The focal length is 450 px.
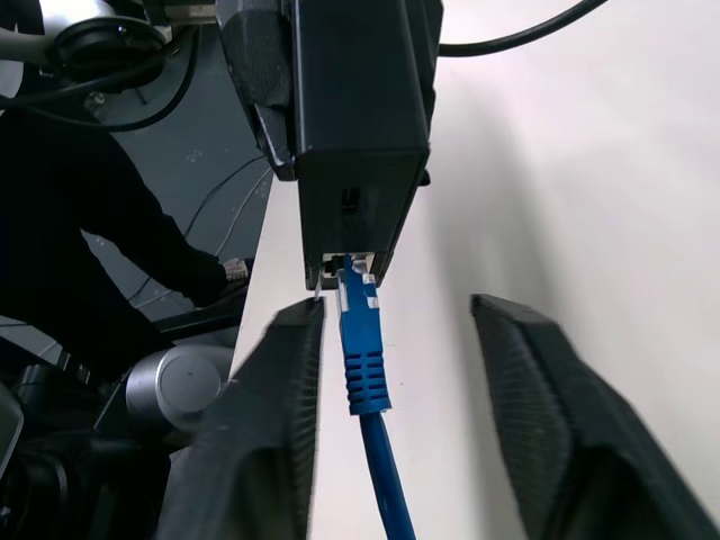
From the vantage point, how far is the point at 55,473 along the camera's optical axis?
0.32 m

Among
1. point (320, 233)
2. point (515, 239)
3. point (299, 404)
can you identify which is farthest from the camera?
point (515, 239)

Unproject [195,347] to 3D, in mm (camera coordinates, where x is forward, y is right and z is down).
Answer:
(438, -159, 79)

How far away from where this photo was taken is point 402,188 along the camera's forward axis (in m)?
0.09

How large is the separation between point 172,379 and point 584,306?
34.7 cm

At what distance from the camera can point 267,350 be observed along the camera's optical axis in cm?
7.2

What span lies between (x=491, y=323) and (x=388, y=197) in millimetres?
32

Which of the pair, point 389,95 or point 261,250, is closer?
point 389,95

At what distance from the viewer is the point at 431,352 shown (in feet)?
0.74

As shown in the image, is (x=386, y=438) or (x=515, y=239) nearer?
(x=386, y=438)

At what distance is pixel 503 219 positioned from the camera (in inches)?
10.28

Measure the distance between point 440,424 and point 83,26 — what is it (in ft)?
0.87

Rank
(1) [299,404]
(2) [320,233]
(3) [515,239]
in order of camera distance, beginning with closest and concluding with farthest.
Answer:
(1) [299,404] → (2) [320,233] → (3) [515,239]

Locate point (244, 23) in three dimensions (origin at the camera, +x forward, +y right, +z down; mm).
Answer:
(88, -22, -48)

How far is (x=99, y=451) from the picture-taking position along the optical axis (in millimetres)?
348

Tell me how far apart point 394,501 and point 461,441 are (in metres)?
0.12

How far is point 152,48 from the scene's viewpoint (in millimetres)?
252

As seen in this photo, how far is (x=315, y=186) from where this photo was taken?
0.271 ft

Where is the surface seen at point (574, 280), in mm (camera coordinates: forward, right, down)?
(229, 110, 7)

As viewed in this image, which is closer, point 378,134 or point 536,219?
point 378,134

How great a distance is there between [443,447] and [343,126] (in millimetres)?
163

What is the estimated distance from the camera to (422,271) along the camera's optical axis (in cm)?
25.5

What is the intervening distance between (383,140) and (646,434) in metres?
0.06
